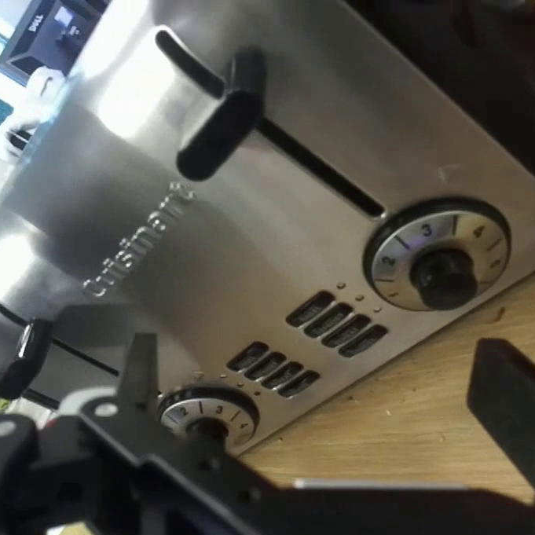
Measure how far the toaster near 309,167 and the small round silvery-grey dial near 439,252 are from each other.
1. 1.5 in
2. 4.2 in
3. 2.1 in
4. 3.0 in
3. 2.1 in
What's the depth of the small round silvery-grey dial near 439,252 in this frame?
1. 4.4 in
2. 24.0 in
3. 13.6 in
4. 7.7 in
4. 7.7 in
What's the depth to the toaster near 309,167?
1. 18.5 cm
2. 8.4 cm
1. 18.5 cm
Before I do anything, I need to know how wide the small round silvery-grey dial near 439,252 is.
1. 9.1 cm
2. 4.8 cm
2. 4.8 cm
